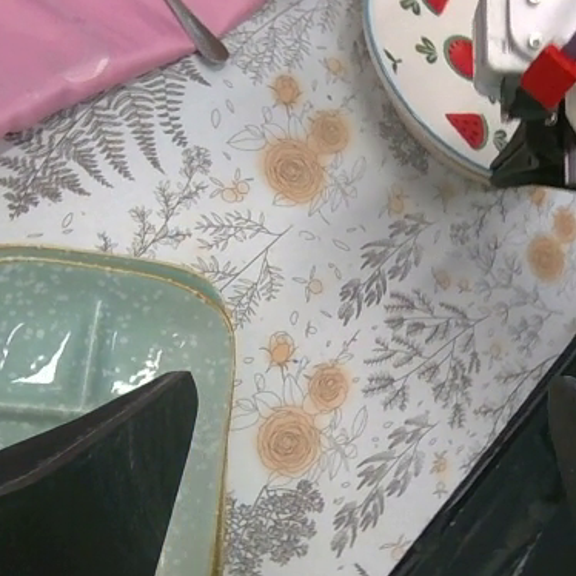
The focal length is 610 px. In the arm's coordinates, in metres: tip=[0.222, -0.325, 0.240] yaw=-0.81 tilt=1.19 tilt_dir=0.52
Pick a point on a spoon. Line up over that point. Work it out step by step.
Spoon: pixel (211, 48)
Spot straight below the gripper: (172, 430)
Gap right in the image ≈ -0.001 m
Gap up in the image ≈ 0.232 m
Image right, in the arm's axes = (cos(yaw), sin(yaw)) = (cos(-0.81), sin(-0.81)) = (0.689, -0.724)
Image up, in the arm's axes = (-sin(yaw), cos(yaw)) = (0.724, 0.689)
Move = gap right × image right + gap up × image up = -0.001 × (0.689, -0.724) + 0.232 × (0.724, 0.689) = (0.167, 0.161) m
Target = tip + move = (0.222, -0.325) + (0.167, 0.161) = (0.389, -0.164) m
Distance to move = √(0.167² + 0.161²) = 0.232 m
Lined up already (within 0.02 m)? 0.232 ≥ 0.02, so no
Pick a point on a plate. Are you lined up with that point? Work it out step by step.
Plate: pixel (43, 333)
Spot straight below the gripper: (172, 430)
Gap right in the image ≈ -0.069 m
Gap up in the image ≈ 0.042 m
Image right, in the arm's axes = (cos(yaw), sin(yaw)) = (cos(-0.81), sin(-0.81)) = (0.689, -0.724)
Image up, in the arm's axes = (-sin(yaw), cos(yaw)) = (0.724, 0.689)
Move = gap right × image right + gap up × image up = -0.069 × (0.689, -0.724) + 0.042 × (0.724, 0.689) = (-0.017, 0.079) m
Target = tip + move = (0.222, -0.325) + (-0.017, 0.079) = (0.205, -0.246) m
Distance to move = √((-0.017)² + 0.079²) = 0.081 m
Lined up (within 0.02 m)? 0.081 ≥ 0.02, so no
